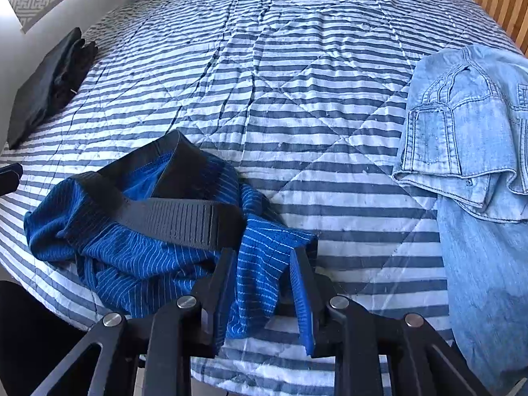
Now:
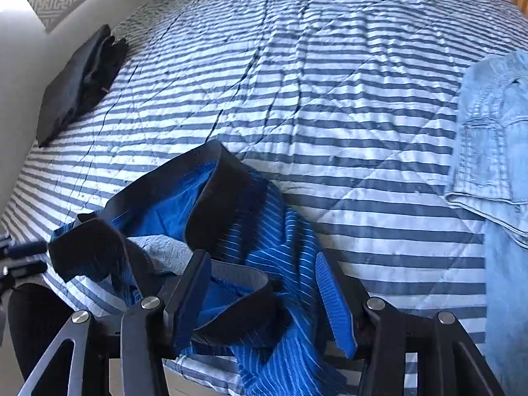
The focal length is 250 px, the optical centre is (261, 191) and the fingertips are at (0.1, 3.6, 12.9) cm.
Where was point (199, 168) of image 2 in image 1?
[158, 158]
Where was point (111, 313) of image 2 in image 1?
[77, 303]
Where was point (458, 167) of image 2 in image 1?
[406, 148]
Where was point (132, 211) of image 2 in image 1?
[97, 201]
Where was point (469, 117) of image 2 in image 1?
[418, 103]
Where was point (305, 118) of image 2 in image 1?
[257, 110]
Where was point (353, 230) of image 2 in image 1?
[302, 209]
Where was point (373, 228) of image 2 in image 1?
[321, 206]
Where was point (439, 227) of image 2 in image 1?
[389, 203]
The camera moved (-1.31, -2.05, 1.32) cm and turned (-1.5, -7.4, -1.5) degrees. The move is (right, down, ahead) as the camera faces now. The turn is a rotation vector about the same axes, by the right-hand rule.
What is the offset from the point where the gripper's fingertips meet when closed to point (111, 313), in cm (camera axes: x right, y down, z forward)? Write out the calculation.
Same point in image 1: (77, 303)
Lens distortion: significant, but it mostly cancels in the depth
Without the rotation = (77, 303) rotated by (1.5, 7.4, 1.5) degrees = (122, 283)
Shift in y = 283 - 313 = -30 px
Pixels from centre = 283 - 191 = 92 px
Depth = (focal length * move down - pixels from centre * move ahead) / shift = (250 * (-2.05) - 92 * 1.32) / (-30) = (-512.5 - 121.44) / (-30) = -633.94 / (-30) = 21.1 cm
Right of the camera ~ -16.4 cm
Down from the camera ~ 13.3 cm
Offset = (right, down, depth) - fingertips = (-16.4, 13.3, 21.1) - (0.1, 3.6, 12.9) = (-16.5, 9.7, 8.2) cm
Would the fingertips close on that exact spot? no
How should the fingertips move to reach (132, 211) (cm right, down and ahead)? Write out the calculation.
Same point in image 1: (97, 201)
Lens distortion: significant, but it mostly cancels in the depth
Without the rotation = (97, 201) rotated by (1.5, 7.4, 1.5) degrees = (140, 190)
Shift in y = 190 - 211 = -21 px
Pixels from centre = 190 - 191 = -1 px
Depth = (focal length * move down - pixels from centre * move ahead) / shift = (250 * (-2.05) - (-1) * 1.32) / (-21) = (-512.5 - (-1.32)) / (-21) = -511.18 / (-21) = 24.3 cm
Right of the camera ~ -13.9 cm
Down from the camera ~ 2.2 cm
Offset = (right, down, depth) - fingertips = (-13.9, 2.2, 24.3) - (0.1, 3.6, 12.9) = (-14.0, -1.4, 11.4) cm
Would the fingertips close on that exact spot? no
